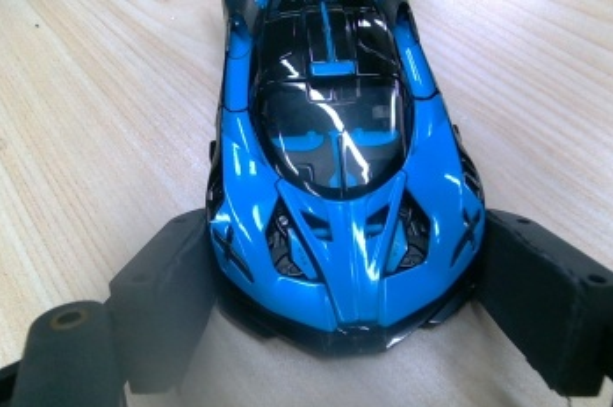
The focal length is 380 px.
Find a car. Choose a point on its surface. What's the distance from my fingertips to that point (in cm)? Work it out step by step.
Where the fingertips would meet: pixel (342, 232), depth: about 11.2 cm
Car: pixel (346, 209), depth: about 9.2 cm
Forward = object depth - fingertip depth = 9.2 - 11.2 = -2.0 cm
Right of the fingertips: about -0.1 cm
Down from the fingertips: about -0.7 cm
Straight-line distance = sqrt(forward^2 + right^2 + down^2) = sqrt((-2.0)^2 + (-0.1)^2 + (-0.7)^2) = 2.1 cm
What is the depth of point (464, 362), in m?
0.095
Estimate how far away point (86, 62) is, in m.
0.152
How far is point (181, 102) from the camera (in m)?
0.140
